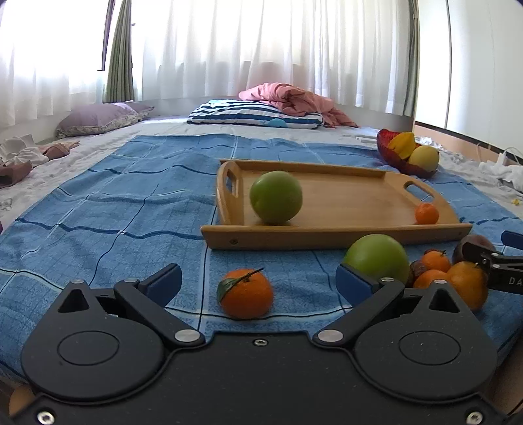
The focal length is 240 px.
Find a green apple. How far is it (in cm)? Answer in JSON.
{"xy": [275, 194], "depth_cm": 25.7}
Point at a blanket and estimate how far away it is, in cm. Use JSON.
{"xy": [293, 101], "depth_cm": 119.4}
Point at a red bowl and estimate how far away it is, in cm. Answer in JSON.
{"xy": [385, 136], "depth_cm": 67.9}
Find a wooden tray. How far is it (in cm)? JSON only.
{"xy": [347, 202], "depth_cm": 35.8}
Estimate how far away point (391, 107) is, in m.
1.701
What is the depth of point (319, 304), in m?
0.179
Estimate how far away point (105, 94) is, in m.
1.294
